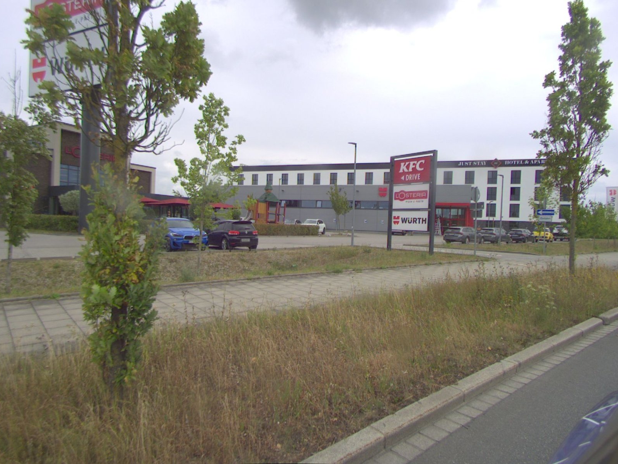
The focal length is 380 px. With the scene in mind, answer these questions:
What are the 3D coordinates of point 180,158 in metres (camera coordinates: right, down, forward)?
(-4.39, -2.43, 12.86)

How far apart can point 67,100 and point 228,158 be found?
10.3 m

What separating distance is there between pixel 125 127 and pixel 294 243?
21.9 meters

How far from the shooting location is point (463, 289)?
25.1ft

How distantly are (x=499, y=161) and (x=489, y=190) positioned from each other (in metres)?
5.70

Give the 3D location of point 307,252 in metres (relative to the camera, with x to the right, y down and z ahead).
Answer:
(-0.10, 0.96, 18.67)

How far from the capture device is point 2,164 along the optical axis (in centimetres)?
3159

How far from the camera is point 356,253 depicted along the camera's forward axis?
17728 mm

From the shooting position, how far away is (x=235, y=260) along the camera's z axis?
55.6 feet

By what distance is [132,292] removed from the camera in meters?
6.82

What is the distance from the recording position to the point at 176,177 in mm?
12561

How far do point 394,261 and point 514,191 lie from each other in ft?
245

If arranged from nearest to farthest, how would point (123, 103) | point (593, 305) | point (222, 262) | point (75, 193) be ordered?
point (123, 103), point (593, 305), point (222, 262), point (75, 193)

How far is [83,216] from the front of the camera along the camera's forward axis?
2540 centimetres

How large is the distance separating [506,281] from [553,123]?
429 cm

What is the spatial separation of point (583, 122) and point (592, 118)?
1.08 feet

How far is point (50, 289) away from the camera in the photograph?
11.5 m

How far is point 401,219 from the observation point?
18.1 meters

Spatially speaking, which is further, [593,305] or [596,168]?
[596,168]

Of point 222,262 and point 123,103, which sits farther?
point 222,262

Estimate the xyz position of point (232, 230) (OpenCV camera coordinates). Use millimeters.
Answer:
(-3678, -67, 18126)

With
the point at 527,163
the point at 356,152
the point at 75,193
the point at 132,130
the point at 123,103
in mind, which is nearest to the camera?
the point at 123,103

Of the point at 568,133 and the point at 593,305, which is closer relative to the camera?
the point at 593,305
